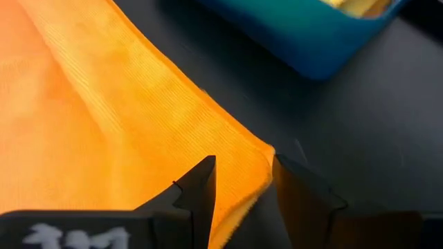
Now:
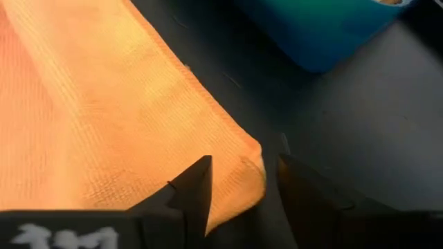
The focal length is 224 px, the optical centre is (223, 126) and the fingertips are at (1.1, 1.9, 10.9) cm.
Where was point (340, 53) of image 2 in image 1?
[339, 61]
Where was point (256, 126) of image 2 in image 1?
[272, 135]
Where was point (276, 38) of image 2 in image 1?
[280, 53]
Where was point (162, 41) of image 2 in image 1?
[181, 72]
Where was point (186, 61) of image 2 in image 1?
[203, 87]
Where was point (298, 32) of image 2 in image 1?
[298, 47]
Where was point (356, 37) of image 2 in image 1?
[348, 46]
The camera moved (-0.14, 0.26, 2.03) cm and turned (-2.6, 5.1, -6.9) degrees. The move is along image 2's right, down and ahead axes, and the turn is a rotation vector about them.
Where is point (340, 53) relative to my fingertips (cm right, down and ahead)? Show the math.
Same point in image 1: (339, 61)
Lens distortion: small
Corrected for the turn = (339, 61) rotated by (2.6, -5.1, 6.9) degrees = (323, 66)
Disparity in x = 323 − 340 = -17 px
Pixels from centre = 323 − 223 = 100 px
Depth = (focal length × move right − pixels from centre × move ahead) ÷ disparity = (224 × (-0.14) − 100 × 2.03) ÷ (-17) = (-31.36 − 203) ÷ (-17) = -234.36 ÷ (-17) = 13.8 cm
Right of the camera = (x − centre x) × depth ÷ focal length = (340 − 223) × 13.8 ÷ 224 = 7.2 cm
Down from the camera = (y − centre y) × depth ÷ focal length = (53 − 126) × 13.8 ÷ 224 = -4.5 cm
Offset = (right, down, depth) − fingertips = (7.2, -4.5, 13.8) − (1.1, 1.9, 10.9) = (6.1, -6.4, 2.9) cm
Between the fingers? no
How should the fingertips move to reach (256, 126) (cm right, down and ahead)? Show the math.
Same point in image 1: (272, 135)
Lens distortion: small
Corrected for the turn = (272, 135) rotated by (2.6, -5.1, 6.9) degrees = (251, 129)
Disparity in x = 251 − 256 = -5 px, too small to triangulate
Estimated depth ≈ 14.1 cm
Right of the camera = (x − centre x) × depth ÷ focal length = (256 − 223) × 14.1 ÷ 224 = 2.1 cm
Down from the camera = (y − centre y) × depth ÷ focal length = (126 − 126) × 14.1 ÷ 224 = 0.0 cm
Offset = (right, down, depth) − fingertips = (2.1, 0.0, 14.1) − (1.1, 1.9, 10.9) = (1.0, -1.9, 3.2) cm
Between the fingers? no
